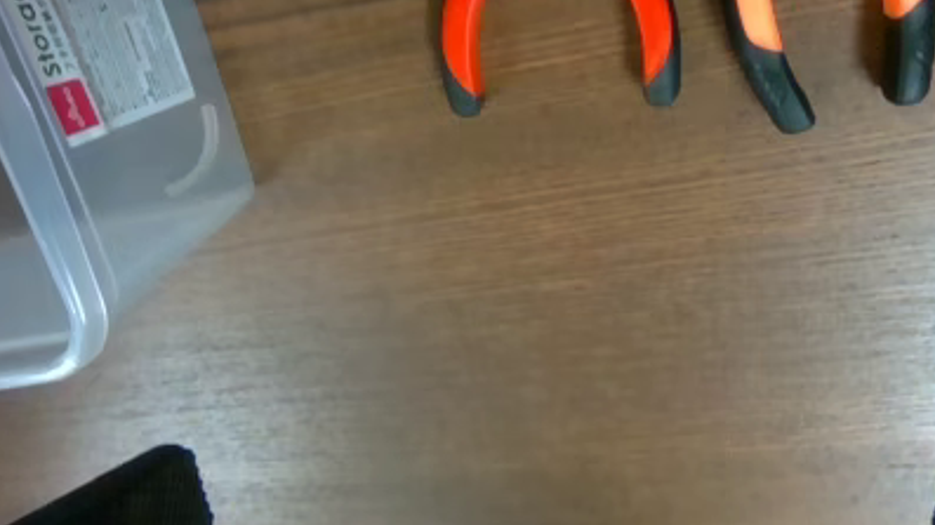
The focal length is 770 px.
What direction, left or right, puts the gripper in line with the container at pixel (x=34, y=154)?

Left

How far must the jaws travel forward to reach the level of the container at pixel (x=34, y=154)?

About 8.4 cm

